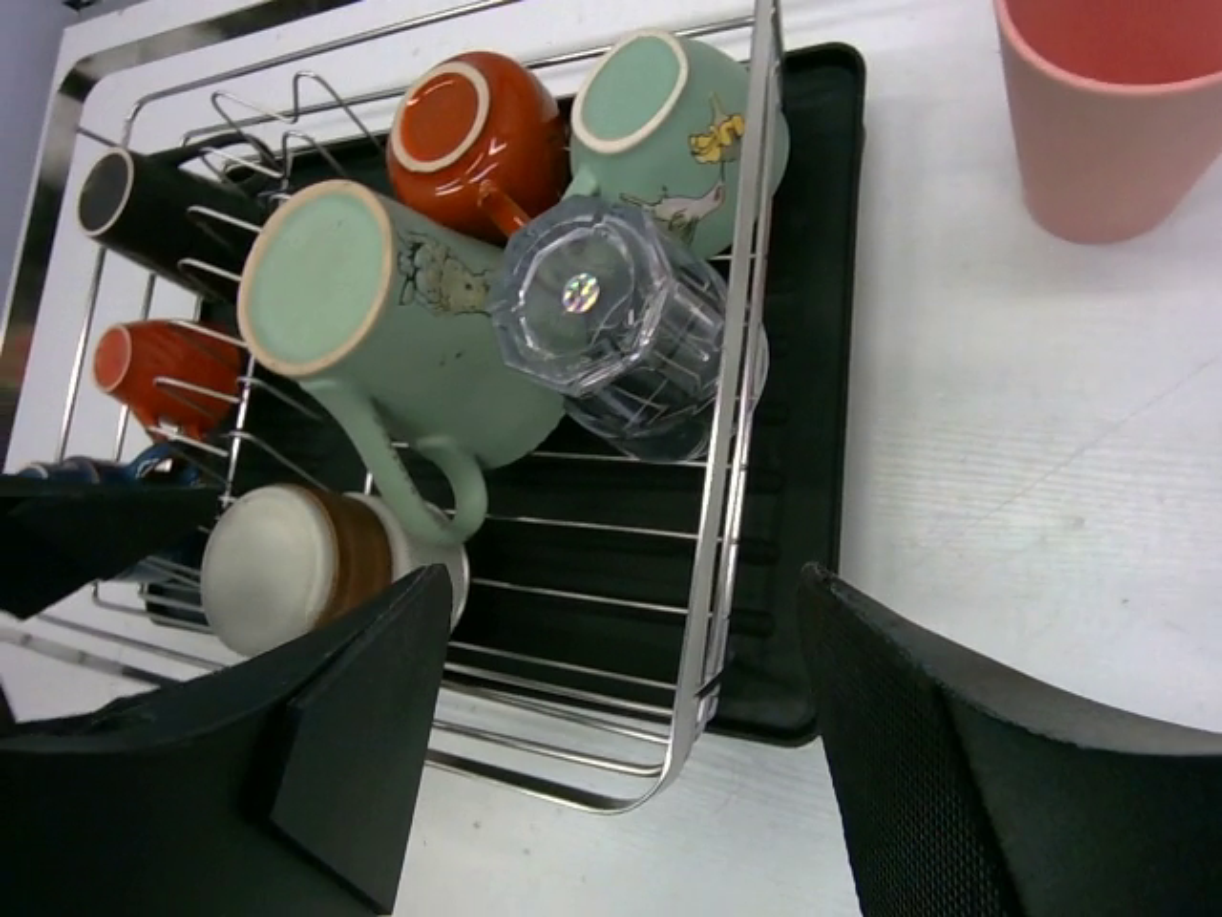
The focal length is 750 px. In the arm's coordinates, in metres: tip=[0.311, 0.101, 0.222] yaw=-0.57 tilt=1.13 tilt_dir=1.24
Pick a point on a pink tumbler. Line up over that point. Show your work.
Pink tumbler: pixel (1117, 115)
Spot straight below the gripper: (826, 593)
Error right in the picture: about 0.111 m
Error up in the picture: about 0.133 m
Picture right, in the arm's axes = (cos(yaw), sin(yaw)) = (cos(-0.57), sin(-0.57)) = (0.842, -0.540)
Picture up, in the arm's axes = (-sin(yaw), cos(yaw)) = (0.540, 0.842)
Move = error right * picture right + error up * picture up = 0.111 * (0.842, -0.540) + 0.133 * (0.540, 0.842) = (0.165, 0.052) m
Goal = tip + move = (0.311, 0.101) + (0.165, 0.052) = (0.476, 0.153) m
Distance to move = sqrt(0.165^2 + 0.052^2) = 0.173 m
Lined up before moving (within 0.02 m)? 0.173 >= 0.02, so no
